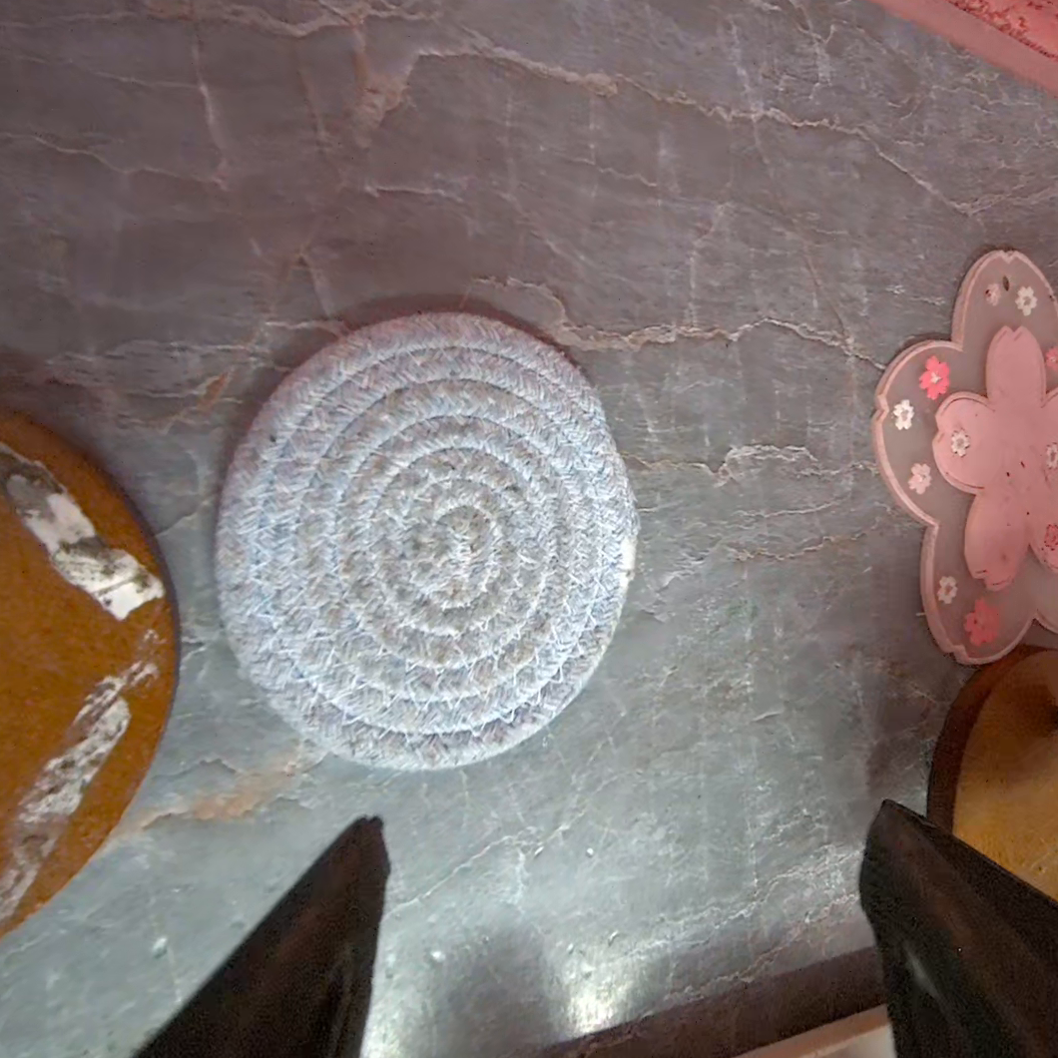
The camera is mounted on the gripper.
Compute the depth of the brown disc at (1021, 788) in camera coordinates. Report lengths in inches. 10.1 inches.
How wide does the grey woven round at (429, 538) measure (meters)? Approximately 0.104 meters.
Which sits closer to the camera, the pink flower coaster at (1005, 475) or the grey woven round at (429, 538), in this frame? The grey woven round, I think.
